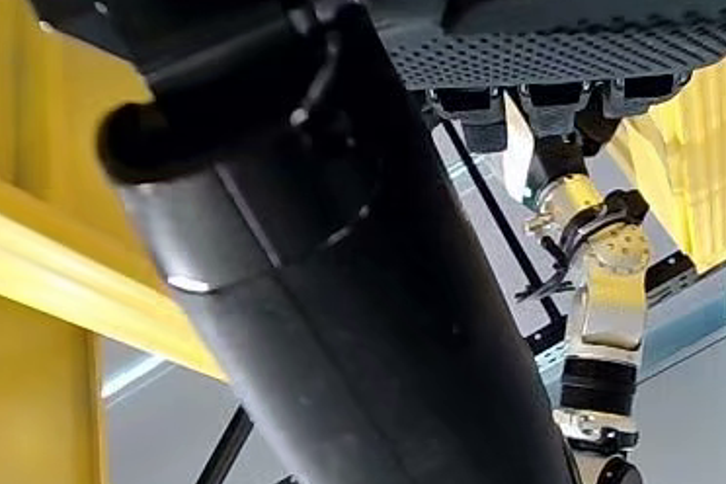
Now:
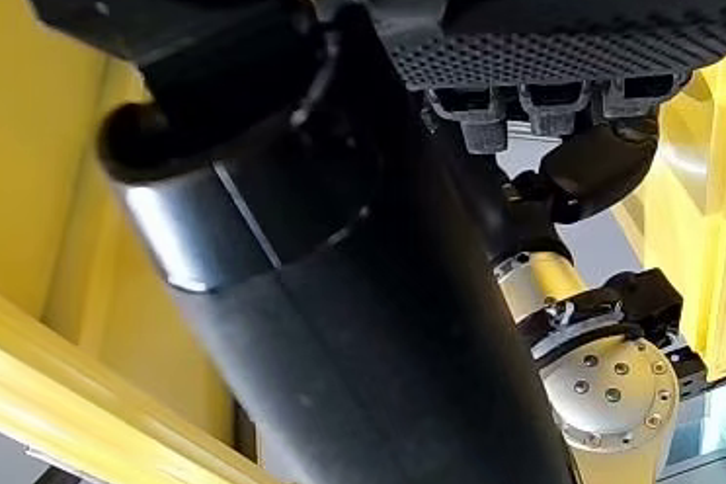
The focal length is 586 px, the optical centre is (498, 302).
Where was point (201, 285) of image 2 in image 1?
on the gripper
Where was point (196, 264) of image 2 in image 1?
on the gripper
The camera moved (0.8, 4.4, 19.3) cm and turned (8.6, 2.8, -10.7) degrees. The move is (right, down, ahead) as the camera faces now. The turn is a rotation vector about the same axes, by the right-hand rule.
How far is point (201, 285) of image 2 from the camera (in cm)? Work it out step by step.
Match in image 1: it moves with the camera, so can't triangulate
Depth ≈ 5.5 cm
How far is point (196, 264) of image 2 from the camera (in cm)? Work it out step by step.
Match in image 1: it moves with the camera, so can't triangulate
Depth ≈ 5.4 cm
